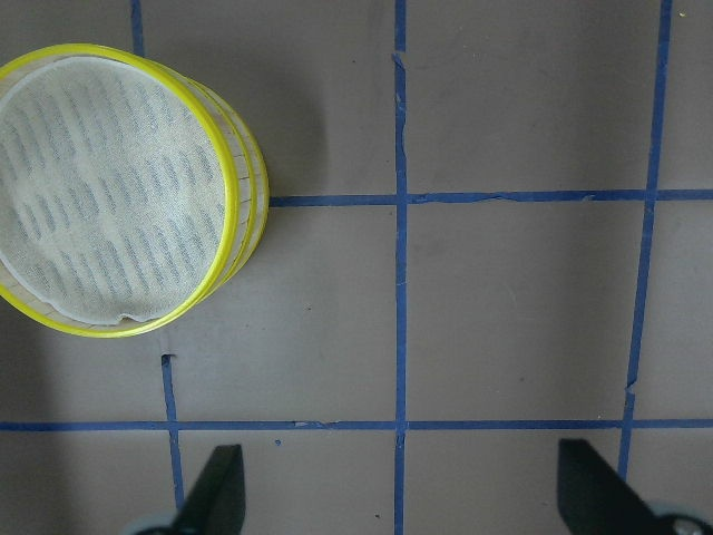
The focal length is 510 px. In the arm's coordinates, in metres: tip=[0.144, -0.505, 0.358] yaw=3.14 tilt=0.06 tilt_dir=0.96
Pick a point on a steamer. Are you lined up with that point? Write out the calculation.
Steamer: pixel (111, 188)
Where the gripper would land: (385, 274)
Gap right in the image: about -0.218 m
Gap up in the image: about 0.088 m
Image right, in the arm's axes = (cos(yaw), sin(yaw)) = (cos(3.14), sin(3.14)) = (-1.000, 0.002)
Image up, in the arm's axes = (-sin(yaw), cos(yaw)) = (-0.002, -1.000)
Move = gap right * image right + gap up * image up = -0.218 * (-1.000, 0.002) + 0.088 * (-0.002, -1.000) = (0.218, -0.088) m
Target = tip + move = (0.144, -0.505) + (0.218, -0.088) = (0.362, -0.593) m
Length of the move = sqrt(0.218^2 + (-0.088)^2) = 0.235 m
Lined up (within 0.02 m)? 0.235 >= 0.02, so no
